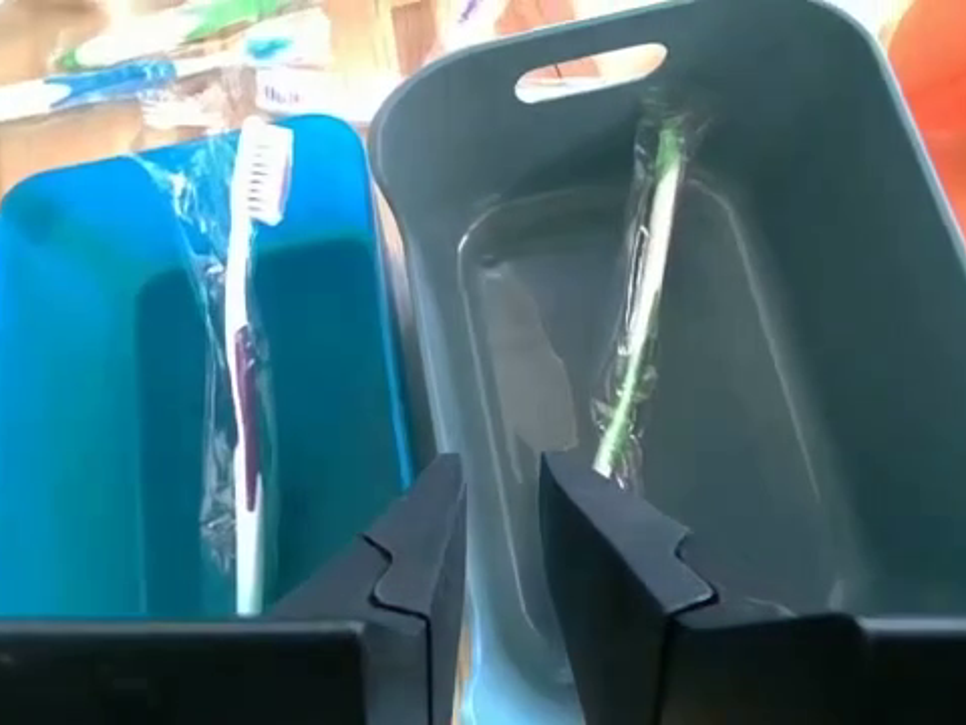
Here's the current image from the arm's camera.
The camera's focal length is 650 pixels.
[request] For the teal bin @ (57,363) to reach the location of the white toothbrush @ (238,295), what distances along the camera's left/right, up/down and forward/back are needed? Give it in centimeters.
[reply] right 7.0 centimetres, then up 2.2 centimetres, then back 1.8 centimetres
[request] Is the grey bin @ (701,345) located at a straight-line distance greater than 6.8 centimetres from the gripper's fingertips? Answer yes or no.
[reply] yes
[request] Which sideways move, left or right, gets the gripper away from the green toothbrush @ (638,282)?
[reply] left
